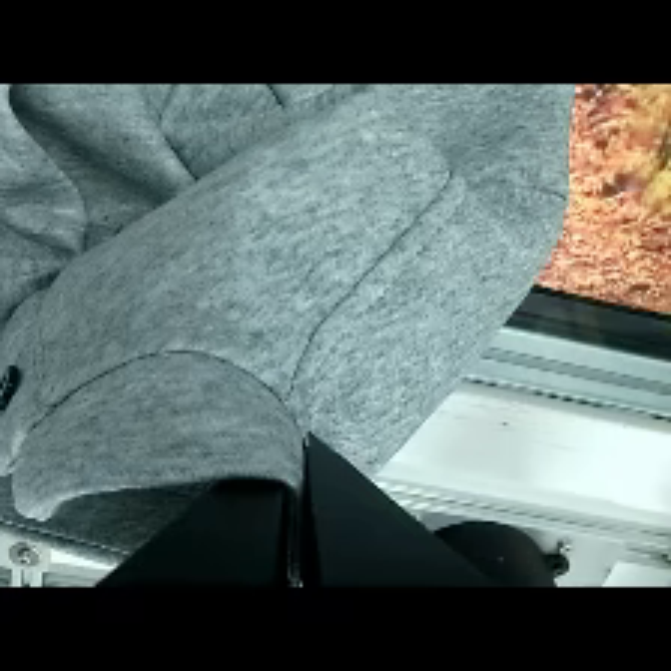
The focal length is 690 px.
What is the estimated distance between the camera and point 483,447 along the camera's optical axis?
0.431 meters

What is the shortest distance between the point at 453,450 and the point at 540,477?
0.061 metres

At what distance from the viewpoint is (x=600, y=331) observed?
0.400 meters

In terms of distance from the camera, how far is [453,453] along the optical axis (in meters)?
0.432

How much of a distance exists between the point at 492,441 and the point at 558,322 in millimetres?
84

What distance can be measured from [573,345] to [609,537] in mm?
139

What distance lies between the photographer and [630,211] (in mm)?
365

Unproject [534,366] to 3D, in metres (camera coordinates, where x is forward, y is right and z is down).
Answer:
(0.408, 0.144, -0.002)

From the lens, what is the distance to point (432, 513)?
1.437ft

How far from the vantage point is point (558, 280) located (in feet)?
1.264

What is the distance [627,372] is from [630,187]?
112 millimetres

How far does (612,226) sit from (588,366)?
8.5 cm

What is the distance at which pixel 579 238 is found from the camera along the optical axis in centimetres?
37.3

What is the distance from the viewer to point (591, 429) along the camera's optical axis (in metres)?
0.425

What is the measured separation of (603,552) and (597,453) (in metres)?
0.070

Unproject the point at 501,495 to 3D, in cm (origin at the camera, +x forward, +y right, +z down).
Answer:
(44.5, 13.5, 8.1)

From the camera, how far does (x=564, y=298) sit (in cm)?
39.1

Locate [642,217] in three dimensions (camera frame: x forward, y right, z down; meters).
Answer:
(0.367, 0.186, -0.082)
